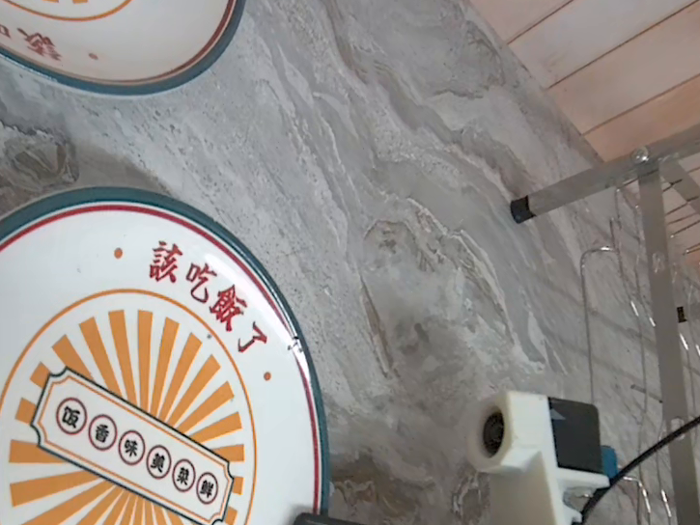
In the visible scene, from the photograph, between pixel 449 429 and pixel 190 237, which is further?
pixel 449 429

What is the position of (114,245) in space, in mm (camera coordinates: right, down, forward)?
(-84, -6, 224)

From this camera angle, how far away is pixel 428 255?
0.419m

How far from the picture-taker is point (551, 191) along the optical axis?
0.509 m

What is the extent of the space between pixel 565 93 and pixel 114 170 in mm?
485

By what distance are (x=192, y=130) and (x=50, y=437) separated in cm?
15.0

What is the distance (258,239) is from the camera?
30.7cm

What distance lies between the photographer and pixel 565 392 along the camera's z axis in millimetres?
521

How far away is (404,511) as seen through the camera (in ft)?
1.103

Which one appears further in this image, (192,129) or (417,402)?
(417,402)

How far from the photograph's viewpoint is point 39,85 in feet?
0.781

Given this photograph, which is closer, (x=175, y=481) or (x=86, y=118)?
(x=175, y=481)

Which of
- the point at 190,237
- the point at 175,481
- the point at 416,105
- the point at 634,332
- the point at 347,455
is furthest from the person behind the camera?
the point at 634,332

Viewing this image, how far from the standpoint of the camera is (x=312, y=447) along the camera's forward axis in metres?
0.272

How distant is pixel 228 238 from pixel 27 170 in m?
0.079

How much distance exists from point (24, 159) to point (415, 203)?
0.249 m

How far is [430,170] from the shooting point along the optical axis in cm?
44.7

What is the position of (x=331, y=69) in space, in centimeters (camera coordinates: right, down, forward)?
(-1.5, -9.7, 39.1)

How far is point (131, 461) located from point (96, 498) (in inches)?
0.75

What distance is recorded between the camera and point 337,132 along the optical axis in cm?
37.9

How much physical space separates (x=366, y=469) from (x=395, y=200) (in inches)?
6.02

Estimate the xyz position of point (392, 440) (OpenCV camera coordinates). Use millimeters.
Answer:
(21, 88, 344)

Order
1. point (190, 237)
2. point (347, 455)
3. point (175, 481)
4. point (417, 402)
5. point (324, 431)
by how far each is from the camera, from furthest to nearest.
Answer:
point (417, 402)
point (347, 455)
point (324, 431)
point (190, 237)
point (175, 481)
